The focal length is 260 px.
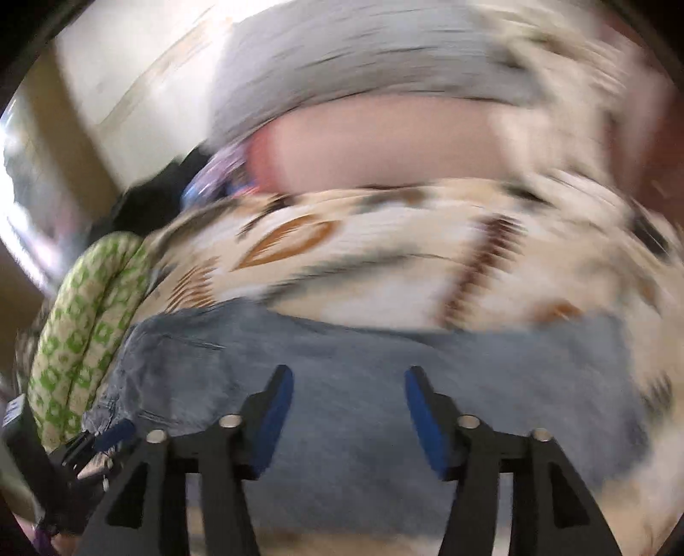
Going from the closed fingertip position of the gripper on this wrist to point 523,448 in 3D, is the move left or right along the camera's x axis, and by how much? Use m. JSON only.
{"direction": "right", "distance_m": 0.056}

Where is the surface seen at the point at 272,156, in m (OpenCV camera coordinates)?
(-0.145, -0.283, 0.444)

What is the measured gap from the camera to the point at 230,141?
456mm

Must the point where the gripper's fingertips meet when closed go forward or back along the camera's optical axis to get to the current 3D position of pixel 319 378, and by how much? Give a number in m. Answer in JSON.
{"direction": "forward", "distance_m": 0.101}

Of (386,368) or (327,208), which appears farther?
(327,208)

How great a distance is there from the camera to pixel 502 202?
331mm

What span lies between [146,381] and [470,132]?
0.581 m

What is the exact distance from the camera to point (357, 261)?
0.326 meters

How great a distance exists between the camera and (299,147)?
0.418 meters

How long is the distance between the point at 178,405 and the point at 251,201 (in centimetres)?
40.1

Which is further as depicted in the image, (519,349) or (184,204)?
(184,204)

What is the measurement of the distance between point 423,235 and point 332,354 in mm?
196

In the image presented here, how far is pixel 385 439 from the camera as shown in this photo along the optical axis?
184 millimetres

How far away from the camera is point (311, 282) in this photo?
0.321 m

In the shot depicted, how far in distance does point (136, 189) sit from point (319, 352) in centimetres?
69.9

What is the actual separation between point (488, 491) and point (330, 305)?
0.834 feet

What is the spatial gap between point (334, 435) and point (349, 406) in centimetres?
2.9

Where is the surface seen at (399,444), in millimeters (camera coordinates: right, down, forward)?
(41, 111, 179)

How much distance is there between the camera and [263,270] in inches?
14.39

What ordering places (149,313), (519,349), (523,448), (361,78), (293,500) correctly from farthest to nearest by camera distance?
1. (149,313)
2. (361,78)
3. (519,349)
4. (293,500)
5. (523,448)

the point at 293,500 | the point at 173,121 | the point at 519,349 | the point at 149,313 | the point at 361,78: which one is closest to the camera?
the point at 293,500

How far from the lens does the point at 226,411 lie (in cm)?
22.6

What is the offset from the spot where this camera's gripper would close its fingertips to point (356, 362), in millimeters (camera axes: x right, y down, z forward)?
(8, 18, 99)

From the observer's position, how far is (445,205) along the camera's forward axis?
35.6 centimetres

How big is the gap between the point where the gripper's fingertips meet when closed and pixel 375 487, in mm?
110

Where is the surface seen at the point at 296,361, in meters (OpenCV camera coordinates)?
(-0.047, 0.057, 0.243)

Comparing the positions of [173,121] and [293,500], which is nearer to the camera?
[293,500]
